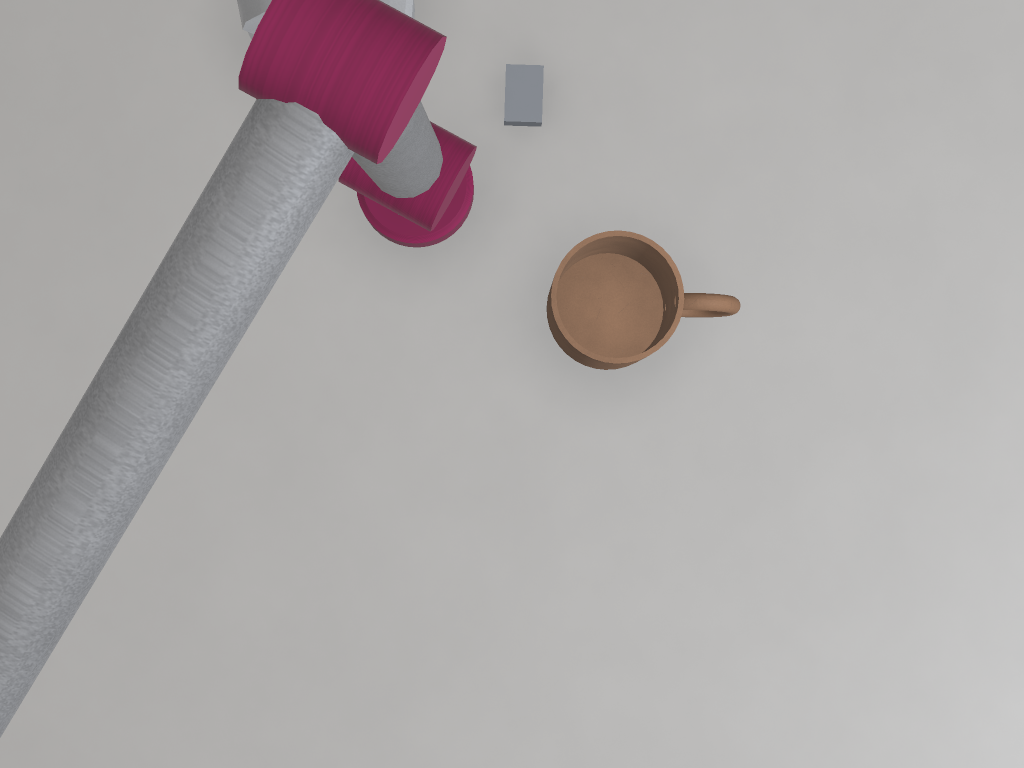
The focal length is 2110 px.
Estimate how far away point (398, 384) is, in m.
1.275
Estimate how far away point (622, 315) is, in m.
1.273
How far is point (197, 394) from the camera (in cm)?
79.6
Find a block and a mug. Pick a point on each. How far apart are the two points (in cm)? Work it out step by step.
Block: at (523, 95), depth ~ 126.2 cm
Mug: at (622, 300), depth ~ 127.3 cm
Gap in the image plane ~ 13.6 cm
Depth gap = 127.3 - 126.2 = 1.1 cm
Straight-line distance = sqrt(gap in the image plane**2 + depth gap**2) = sqrt(13.6**2 + 1.1**2) = 13.6 cm
